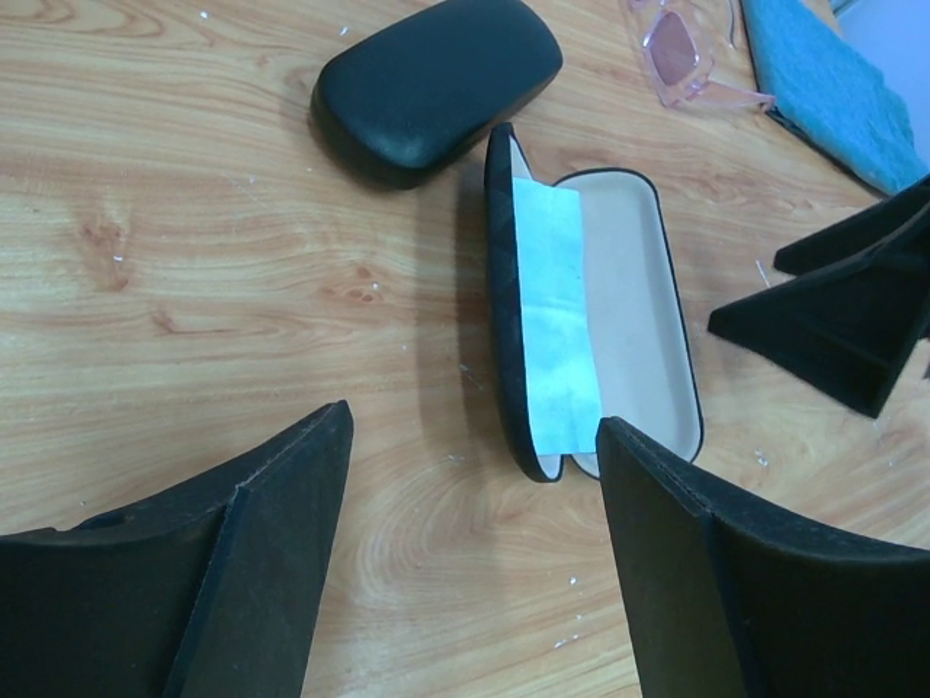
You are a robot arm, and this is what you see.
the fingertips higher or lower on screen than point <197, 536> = Higher
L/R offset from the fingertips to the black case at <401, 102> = Left by 1.3 in
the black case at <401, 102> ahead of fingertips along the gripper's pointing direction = 5.8 in
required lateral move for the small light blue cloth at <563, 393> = Right
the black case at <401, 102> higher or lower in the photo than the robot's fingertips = Higher
